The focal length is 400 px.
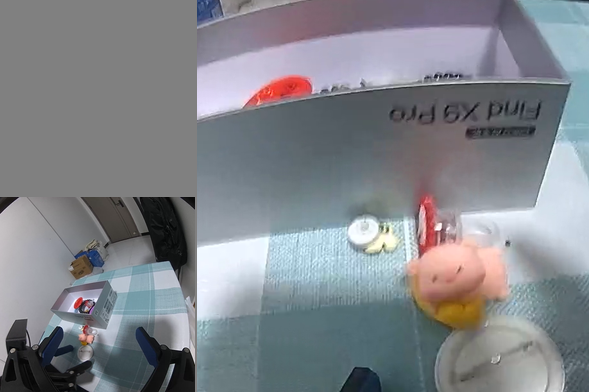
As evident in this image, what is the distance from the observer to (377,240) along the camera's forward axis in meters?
0.146

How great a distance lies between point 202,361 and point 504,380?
110 millimetres

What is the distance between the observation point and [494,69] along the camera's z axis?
19.8cm

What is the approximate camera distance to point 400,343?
0.125 meters

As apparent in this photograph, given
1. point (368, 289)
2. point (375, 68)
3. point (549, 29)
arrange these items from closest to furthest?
point (368, 289)
point (375, 68)
point (549, 29)

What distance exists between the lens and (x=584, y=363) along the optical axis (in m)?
0.111

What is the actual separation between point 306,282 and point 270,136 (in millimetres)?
55

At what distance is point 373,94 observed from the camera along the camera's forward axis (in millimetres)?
115

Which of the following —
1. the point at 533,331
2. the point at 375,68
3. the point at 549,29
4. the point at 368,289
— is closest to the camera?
the point at 533,331

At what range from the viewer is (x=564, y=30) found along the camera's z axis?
26.7 cm

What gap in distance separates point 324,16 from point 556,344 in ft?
0.598

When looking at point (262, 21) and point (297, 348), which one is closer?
point (297, 348)

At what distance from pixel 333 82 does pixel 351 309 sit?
0.428 ft

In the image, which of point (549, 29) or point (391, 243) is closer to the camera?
point (391, 243)

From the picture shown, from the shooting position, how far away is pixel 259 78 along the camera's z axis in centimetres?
20.8

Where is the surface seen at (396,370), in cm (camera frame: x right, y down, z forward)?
(0.0, 5.5, 11.9)

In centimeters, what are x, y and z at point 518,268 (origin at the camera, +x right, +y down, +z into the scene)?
(4.6, 2.6, 13.8)

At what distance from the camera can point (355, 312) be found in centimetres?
13.4

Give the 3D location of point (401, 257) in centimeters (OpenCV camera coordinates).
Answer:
(0.3, 2.3, 14.7)

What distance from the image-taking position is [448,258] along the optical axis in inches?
4.69

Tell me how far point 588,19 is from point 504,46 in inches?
6.55

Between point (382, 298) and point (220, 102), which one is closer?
point (382, 298)

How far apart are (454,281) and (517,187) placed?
1.98 inches
